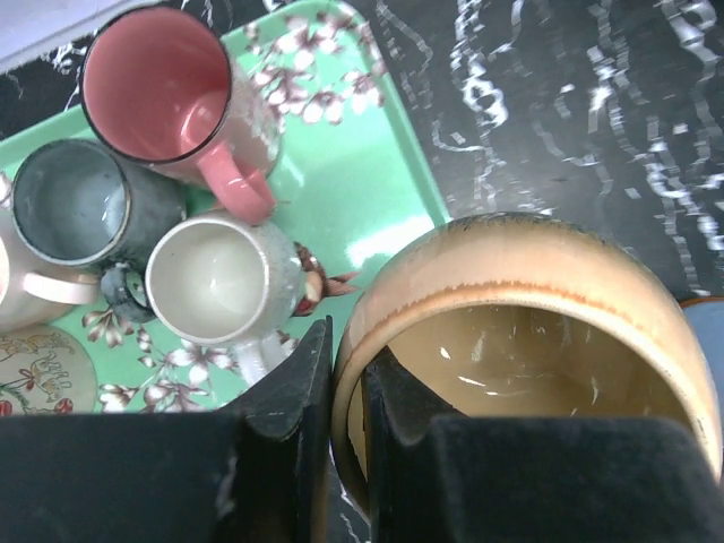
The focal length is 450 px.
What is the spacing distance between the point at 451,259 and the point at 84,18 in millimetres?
419

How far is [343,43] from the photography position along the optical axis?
1.138 ft

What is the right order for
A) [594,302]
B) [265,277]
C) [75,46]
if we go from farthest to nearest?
[75,46] → [265,277] → [594,302]

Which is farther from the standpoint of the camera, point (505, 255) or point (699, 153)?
point (699, 153)

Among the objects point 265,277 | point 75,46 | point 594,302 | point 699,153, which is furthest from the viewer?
point 75,46

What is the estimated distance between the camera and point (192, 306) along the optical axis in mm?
304

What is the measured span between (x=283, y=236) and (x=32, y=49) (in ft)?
0.93

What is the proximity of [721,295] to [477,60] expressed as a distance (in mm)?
261

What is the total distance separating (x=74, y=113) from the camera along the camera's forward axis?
35.2cm

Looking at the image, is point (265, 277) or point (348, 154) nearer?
point (265, 277)

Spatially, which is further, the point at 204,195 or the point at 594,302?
the point at 204,195

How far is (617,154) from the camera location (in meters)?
0.34

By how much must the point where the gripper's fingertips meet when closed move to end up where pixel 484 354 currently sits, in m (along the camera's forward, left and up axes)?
(0.010, -0.049, -0.010)

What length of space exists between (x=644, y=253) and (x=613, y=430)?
1.217ft

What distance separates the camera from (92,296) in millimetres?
296

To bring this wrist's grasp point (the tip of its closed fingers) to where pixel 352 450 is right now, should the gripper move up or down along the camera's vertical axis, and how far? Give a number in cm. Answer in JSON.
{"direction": "down", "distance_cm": 2.8}

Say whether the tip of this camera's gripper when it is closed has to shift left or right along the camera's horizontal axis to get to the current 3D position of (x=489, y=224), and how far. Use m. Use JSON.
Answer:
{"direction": "right", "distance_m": 0.037}

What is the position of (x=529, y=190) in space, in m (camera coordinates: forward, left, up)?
(0.345, -0.137, 0.065)

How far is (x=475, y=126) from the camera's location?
0.35 metres

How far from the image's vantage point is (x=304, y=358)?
10.6 centimetres

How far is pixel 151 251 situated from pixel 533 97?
0.30 metres

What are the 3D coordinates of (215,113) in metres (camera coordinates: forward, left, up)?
(0.346, 0.108, 0.126)

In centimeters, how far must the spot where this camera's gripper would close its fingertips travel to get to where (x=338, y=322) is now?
20.6

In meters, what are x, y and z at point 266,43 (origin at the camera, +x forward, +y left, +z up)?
(0.350, 0.069, 0.183)

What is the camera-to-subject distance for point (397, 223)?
1.144 feet

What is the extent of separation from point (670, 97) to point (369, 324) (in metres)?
0.36

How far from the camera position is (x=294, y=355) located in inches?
4.26
